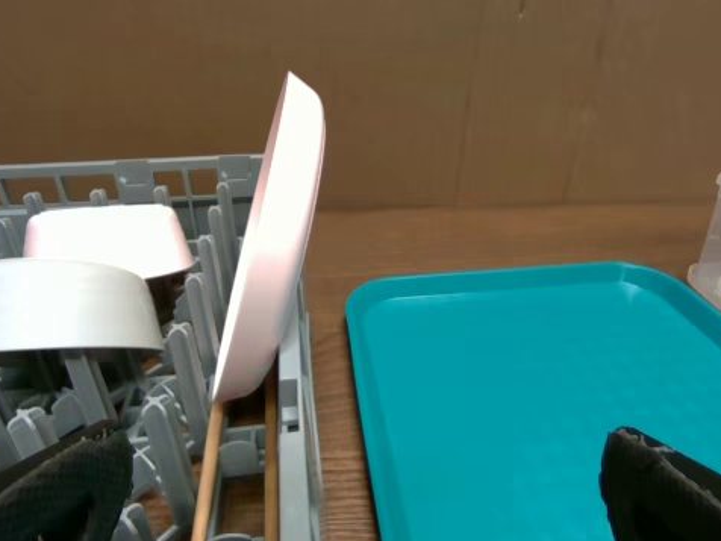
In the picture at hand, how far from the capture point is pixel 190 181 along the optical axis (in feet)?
1.581

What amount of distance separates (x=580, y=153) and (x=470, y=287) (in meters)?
0.282

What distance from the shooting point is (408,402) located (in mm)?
330

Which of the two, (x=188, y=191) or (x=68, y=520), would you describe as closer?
(x=68, y=520)

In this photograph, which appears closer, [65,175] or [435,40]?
[65,175]

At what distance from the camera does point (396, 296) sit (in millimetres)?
438

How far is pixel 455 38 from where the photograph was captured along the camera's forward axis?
52.2 cm

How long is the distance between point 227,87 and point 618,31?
430 mm

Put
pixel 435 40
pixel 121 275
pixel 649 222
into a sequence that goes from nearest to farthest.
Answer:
pixel 121 275
pixel 435 40
pixel 649 222

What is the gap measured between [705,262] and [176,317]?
1.533 feet

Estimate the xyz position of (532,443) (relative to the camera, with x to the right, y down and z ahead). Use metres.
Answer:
(0.106, 0.106, 0.298)

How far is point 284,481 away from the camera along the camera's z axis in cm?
16.4

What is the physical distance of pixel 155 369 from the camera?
33.0cm

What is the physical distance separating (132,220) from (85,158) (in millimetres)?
273

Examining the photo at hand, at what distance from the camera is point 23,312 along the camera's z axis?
8.95 inches

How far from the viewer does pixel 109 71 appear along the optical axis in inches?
20.26

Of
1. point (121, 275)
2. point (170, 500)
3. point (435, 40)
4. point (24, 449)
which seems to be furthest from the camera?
point (435, 40)

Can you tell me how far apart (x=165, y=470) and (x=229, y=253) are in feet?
0.753

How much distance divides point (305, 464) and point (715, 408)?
0.300m

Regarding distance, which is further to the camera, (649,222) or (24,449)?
(649,222)

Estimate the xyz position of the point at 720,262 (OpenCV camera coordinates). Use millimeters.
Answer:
(319, -7, 427)

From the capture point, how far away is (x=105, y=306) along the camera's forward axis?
0.818 ft

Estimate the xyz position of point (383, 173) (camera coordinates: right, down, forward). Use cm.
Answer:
(2.9, -11.7, 59.6)
